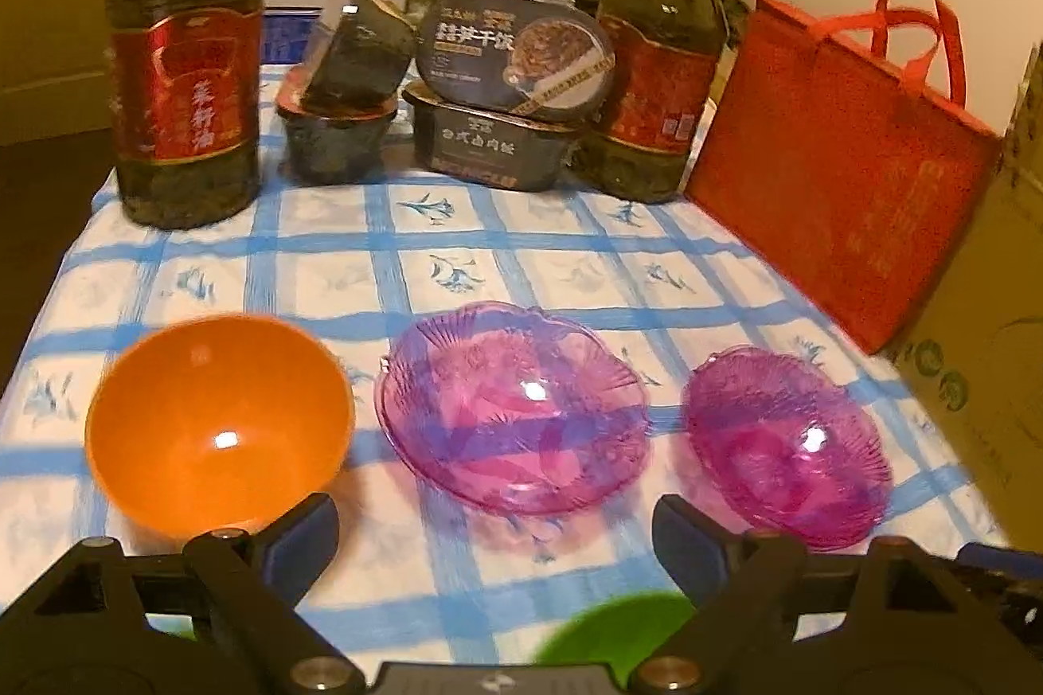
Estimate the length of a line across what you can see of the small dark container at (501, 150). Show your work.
True size ≈ 17.3 cm
Edges: (414, 123), (563, 161)
Apparent size = √((563 - 414)² + (161 - 123)²) = 154 px
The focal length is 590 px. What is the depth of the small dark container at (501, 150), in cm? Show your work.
Distance from the camera = focal length · true size / apparent size = 590 · 17.3 / 154 = 66.3 cm
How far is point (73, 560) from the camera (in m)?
0.076
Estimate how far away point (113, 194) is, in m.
0.539
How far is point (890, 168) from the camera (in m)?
0.484
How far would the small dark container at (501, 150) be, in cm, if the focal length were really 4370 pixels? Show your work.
Distance from the camera = focal length · true size / apparent size = 4370 · 17.3 / 154 = 490.9 cm
